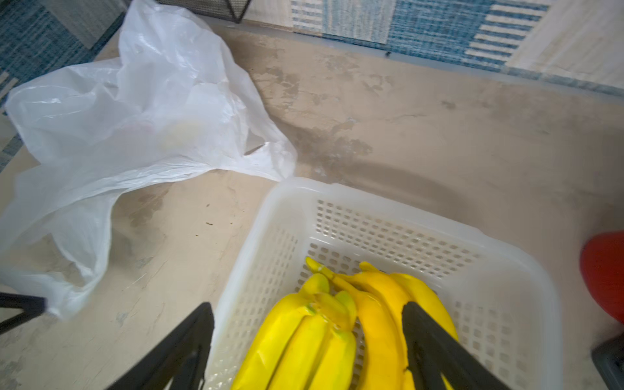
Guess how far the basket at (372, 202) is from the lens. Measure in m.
I'd estimate 0.224 metres.
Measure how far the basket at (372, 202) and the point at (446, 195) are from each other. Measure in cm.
Around 16.7 centimetres, point to point.
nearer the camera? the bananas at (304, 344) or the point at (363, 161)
Going with the bananas at (304, 344).
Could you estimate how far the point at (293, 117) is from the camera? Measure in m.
It's 0.391 metres away.
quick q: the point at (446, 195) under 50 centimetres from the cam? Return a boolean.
true
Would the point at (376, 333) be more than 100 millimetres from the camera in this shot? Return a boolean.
true
